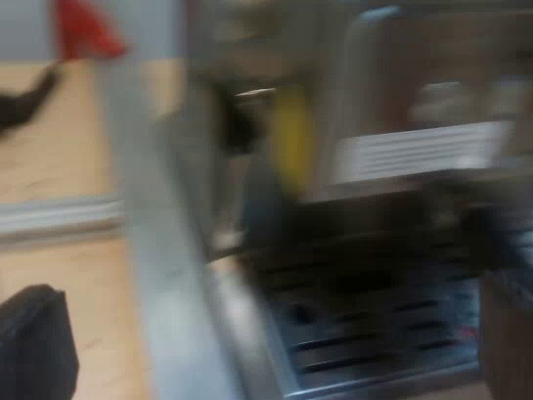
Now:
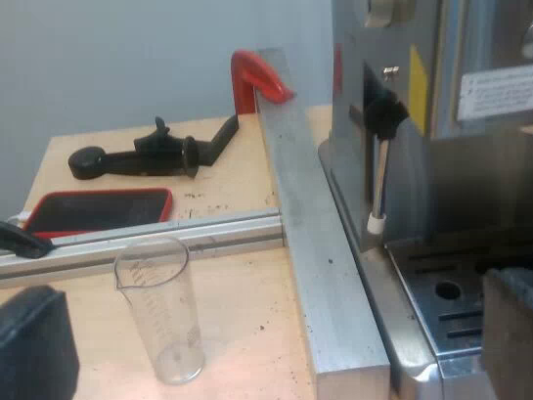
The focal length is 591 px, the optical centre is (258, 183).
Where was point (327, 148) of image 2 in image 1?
[172, 124]
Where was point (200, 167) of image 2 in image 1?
[12, 127]
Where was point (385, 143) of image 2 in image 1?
[241, 158]
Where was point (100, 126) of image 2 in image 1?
out of view
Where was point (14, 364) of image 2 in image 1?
on the gripper
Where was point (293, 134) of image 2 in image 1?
[130, 100]
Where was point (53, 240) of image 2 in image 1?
out of view
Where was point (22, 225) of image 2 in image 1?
out of view
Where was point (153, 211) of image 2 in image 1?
out of view
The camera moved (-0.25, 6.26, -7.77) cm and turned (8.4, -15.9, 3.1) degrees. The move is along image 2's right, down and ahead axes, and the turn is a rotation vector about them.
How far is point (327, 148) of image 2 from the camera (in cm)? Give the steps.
Match in image 1: (172, 124)
Lens distortion: small
Corrected for the turn = (172, 124) rotated by (-8.4, 15.9, -3.1) degrees = (337, 212)
Shift in y = 212 - 148 = 64 px
Pixels from centre = 212 - 183 = 29 px
Depth = (focal length * move down - pixels from centre * move ahead) / shift = (591 * 6.26 - 29 * (-7.77)) / 64 = (3699.66 - (-225.33)) / 64 = 3924.99 / 64 = 61.3 cm
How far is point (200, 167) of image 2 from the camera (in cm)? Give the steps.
Match in image 1: (12, 127)
Lens distortion: small
Corrected for the turn = (12, 127) rotated by (-8.4, 15.9, -3.1) degrees = (189, 223)
Shift in y = 223 - 167 = 56 px
Pixels from centre = 223 - 183 = 40 px
Depth = (focal length * move down - pixels from centre * move ahead) / shift = (591 * 6.26 - 40 * (-7.77)) / 56 = (3699.66 - (-310.8)) / 56 = 4010.46 / 56 = 71.6 cm
